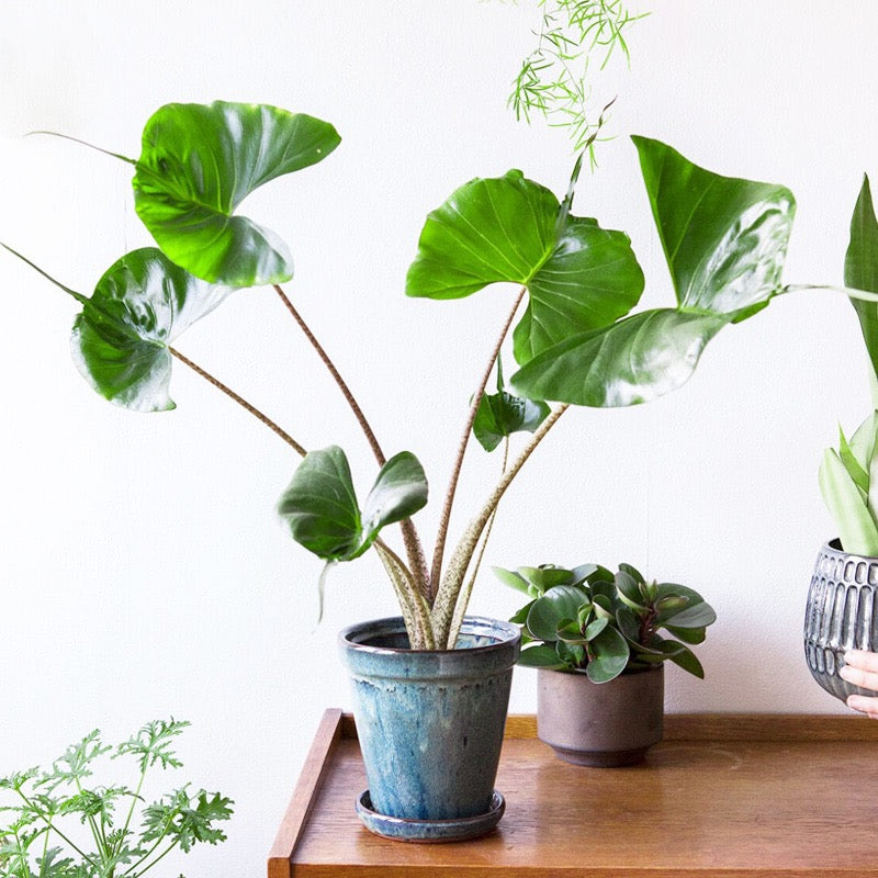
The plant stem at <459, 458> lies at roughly 1.80 m from the camera.
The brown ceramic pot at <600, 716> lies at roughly 1.96 m from the camera.
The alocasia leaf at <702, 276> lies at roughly 1.60 m from the camera.
